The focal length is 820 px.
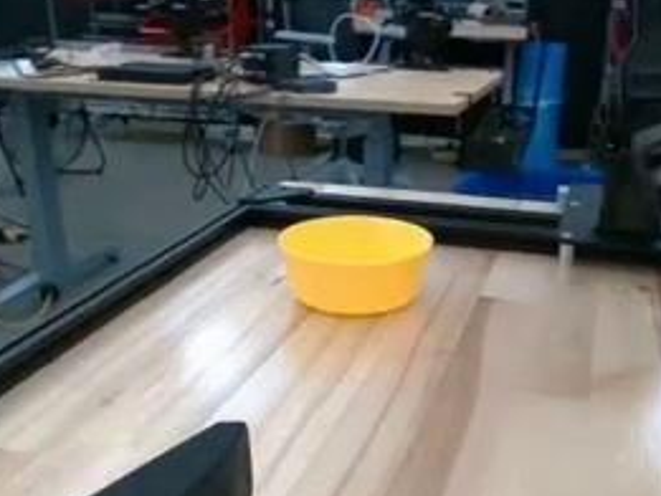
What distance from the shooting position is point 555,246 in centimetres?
73.7

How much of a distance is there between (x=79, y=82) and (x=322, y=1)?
1685 mm

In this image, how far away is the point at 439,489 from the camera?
39.4cm

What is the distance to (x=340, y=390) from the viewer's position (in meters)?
0.495

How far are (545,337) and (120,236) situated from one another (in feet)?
8.849

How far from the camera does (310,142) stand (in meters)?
3.612

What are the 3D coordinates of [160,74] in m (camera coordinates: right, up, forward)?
(-0.462, 0.473, 2.360)

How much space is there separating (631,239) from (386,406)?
0.351 metres

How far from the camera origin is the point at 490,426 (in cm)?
45.0

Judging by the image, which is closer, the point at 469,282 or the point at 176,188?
the point at 469,282

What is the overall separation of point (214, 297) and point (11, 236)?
2.690 metres

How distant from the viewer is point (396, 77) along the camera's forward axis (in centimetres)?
248.7

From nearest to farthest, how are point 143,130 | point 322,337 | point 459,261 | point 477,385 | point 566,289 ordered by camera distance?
point 477,385 → point 322,337 → point 566,289 → point 459,261 → point 143,130

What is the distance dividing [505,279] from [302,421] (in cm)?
27.5

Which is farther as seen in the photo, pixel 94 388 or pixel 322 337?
pixel 322 337

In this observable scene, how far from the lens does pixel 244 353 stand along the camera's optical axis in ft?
1.781

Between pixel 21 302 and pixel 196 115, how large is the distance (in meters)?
1.044

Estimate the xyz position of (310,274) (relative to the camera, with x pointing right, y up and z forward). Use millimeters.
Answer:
(-13, -20, 603)

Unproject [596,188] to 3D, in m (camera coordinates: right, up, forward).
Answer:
(0.269, 0.060, 0.818)

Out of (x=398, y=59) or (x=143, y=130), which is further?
(x=143, y=130)

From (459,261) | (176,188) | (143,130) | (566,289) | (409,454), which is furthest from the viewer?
(143,130)

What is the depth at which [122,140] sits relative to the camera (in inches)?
182.05

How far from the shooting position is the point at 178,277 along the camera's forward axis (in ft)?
2.225
